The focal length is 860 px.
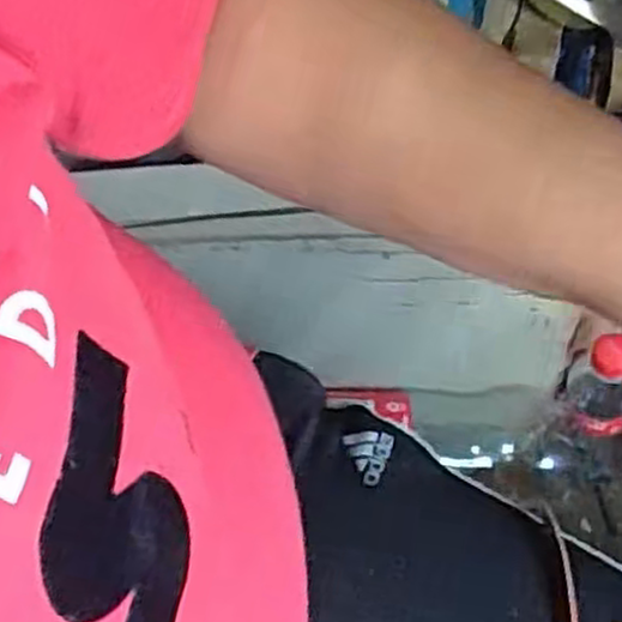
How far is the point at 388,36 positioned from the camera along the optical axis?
0.828 feet

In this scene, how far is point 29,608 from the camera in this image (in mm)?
138

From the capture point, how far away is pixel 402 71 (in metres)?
0.253

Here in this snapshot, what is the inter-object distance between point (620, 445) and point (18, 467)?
2.189ft

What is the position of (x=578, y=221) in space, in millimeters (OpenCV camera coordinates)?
(74, -25, 233)

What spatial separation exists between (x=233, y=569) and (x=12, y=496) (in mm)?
85

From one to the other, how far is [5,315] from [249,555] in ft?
0.340

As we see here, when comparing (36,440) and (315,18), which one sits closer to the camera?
(36,440)

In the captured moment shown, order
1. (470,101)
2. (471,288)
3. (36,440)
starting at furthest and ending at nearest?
(471,288), (470,101), (36,440)

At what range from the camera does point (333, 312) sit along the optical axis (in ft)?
2.019

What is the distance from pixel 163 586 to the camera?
0.176 m

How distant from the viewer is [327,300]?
1.998 feet

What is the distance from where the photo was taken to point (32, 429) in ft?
0.467

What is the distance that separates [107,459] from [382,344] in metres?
0.480

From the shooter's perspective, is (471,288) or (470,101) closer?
(470,101)

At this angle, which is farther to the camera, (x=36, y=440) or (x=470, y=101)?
(x=470, y=101)

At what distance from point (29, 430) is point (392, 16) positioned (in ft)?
0.554

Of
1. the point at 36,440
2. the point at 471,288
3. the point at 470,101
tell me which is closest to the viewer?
the point at 36,440

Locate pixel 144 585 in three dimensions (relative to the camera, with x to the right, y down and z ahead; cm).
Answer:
(-3.1, 5.2, 17.0)

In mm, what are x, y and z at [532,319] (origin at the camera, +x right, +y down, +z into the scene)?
(160, 5, 616)

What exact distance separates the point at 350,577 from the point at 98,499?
0.143 metres

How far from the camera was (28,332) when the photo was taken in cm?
14.6

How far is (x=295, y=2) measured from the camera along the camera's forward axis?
0.251 m
